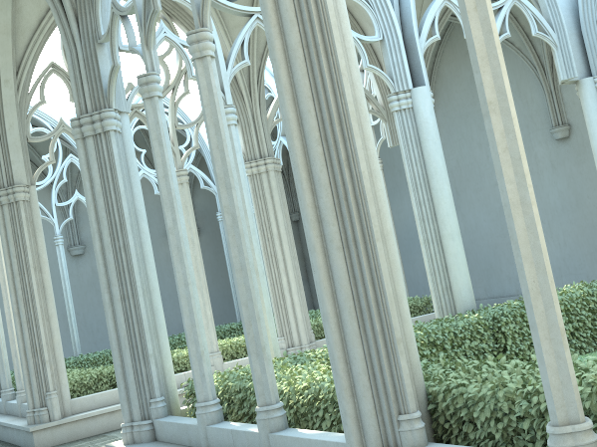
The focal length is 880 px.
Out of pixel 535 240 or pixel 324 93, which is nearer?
pixel 535 240

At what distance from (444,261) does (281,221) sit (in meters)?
4.62

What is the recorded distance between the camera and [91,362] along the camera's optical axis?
21.8m

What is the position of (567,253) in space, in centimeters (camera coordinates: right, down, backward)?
(633, 70, -2099)

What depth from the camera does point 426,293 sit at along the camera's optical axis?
25.7 metres

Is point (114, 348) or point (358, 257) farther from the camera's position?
point (114, 348)

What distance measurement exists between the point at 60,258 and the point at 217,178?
1628 cm

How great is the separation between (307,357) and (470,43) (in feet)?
19.0

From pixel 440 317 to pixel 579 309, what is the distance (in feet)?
6.25

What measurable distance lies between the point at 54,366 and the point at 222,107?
7.69 meters

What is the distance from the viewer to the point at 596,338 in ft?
40.1

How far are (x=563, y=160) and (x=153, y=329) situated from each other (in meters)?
13.5

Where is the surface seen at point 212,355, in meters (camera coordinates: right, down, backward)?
(-1.48, 2.29, -15.37)

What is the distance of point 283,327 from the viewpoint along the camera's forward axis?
16123mm

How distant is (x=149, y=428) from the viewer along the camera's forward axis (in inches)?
380

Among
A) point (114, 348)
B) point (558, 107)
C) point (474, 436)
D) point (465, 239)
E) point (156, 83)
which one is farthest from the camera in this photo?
point (465, 239)

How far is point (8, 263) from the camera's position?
13.9 metres

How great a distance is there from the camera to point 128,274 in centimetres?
983

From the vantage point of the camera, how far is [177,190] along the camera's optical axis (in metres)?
8.72

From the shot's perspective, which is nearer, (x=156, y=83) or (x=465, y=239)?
(x=156, y=83)

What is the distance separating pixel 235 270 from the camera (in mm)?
7491

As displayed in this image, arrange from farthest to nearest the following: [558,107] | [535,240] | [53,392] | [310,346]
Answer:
[558,107]
[310,346]
[53,392]
[535,240]

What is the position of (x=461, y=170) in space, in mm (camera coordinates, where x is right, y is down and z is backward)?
(4370, -1418, -23700)
